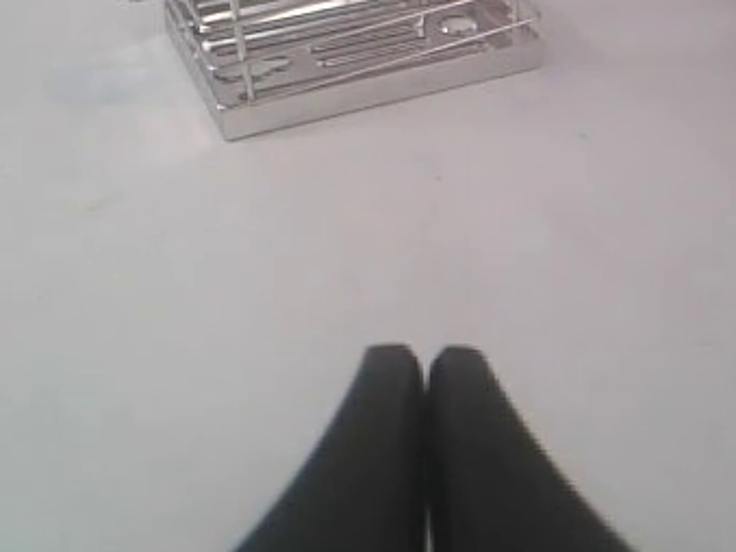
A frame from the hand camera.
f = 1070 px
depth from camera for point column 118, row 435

~33.2 centimetres

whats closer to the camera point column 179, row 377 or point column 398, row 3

point column 179, row 377

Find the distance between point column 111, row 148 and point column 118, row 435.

~15.1 centimetres

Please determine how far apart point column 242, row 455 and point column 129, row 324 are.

~7.0 centimetres

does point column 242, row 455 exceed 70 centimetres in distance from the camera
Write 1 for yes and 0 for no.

0

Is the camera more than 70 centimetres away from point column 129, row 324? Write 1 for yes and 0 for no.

0

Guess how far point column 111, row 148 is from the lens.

~44.2 centimetres

